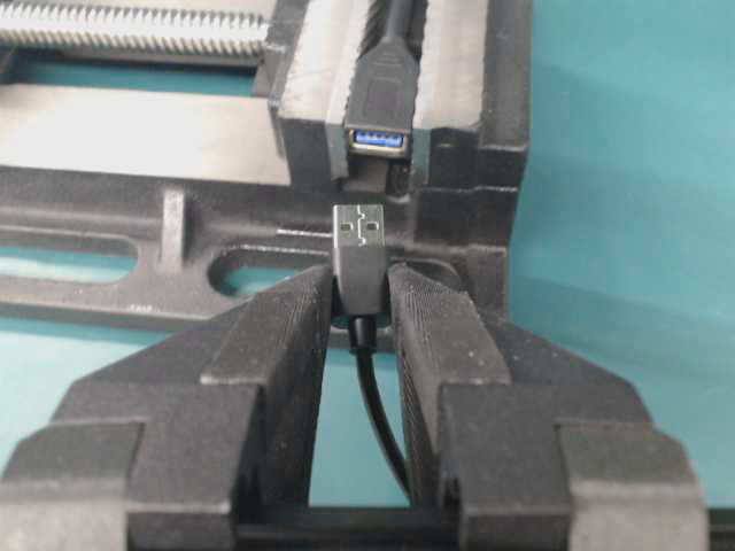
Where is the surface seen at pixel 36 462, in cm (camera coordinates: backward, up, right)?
(-7.3, -1.7, -3.2)

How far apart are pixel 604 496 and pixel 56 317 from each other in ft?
0.574

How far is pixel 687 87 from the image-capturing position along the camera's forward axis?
0.274 meters

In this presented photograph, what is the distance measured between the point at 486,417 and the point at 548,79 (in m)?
0.218

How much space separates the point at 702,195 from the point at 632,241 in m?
0.033

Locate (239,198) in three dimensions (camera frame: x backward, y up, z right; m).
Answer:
(-0.213, 0.025, -0.035)

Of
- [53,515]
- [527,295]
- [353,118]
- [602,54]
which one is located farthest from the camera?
[602,54]

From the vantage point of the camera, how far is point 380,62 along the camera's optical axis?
200 mm

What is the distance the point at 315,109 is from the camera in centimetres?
19.0

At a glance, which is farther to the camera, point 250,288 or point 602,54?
point 602,54

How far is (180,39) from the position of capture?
225 mm

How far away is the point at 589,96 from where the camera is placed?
27.1cm

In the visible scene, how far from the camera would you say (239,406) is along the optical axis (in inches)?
3.30

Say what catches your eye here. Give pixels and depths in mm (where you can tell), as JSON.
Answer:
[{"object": "fixed female connector", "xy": [377, 138], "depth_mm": 194}, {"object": "USB cable", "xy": [362, 260]}]

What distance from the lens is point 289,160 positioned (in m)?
0.201

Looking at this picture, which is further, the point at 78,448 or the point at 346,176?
the point at 346,176

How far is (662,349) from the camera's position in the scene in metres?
0.222

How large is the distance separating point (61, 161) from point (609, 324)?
0.166 meters
